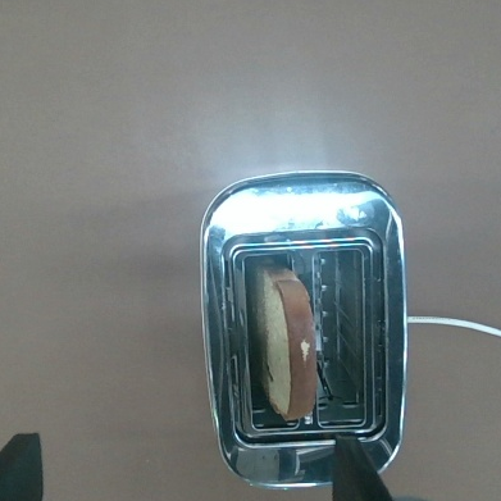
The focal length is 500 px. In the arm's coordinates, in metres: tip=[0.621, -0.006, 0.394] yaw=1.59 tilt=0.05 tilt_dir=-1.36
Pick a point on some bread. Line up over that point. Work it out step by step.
Bread: at (283, 317)
Going straight down, the gripper lands at: (223, 310)
Error right in the picture ≈ 0.042 m
Error up in the picture ≈ 0.004 m
Picture right, in the arm's axes = (cos(yaw), sin(yaw)) = (cos(1.59), sin(1.59)) = (-0.019, 1.000)
Picture up, in the arm's axes = (-sin(yaw), cos(yaw)) = (-1.000, -0.019)
Move = error right * picture right + error up * picture up = 0.042 * (-0.019, 1.000) + 0.004 * (-1.000, -0.019) = (-0.005, 0.042) m
Goal = tip + move = (0.621, -0.006) + (-0.005, 0.042) = (0.616, 0.036) m
Distance to move = sqrt((-0.005)^2 + 0.042^2) = 0.042 m
Lined up before the move (within 0.02 m)? 0.042 >= 0.02, so no
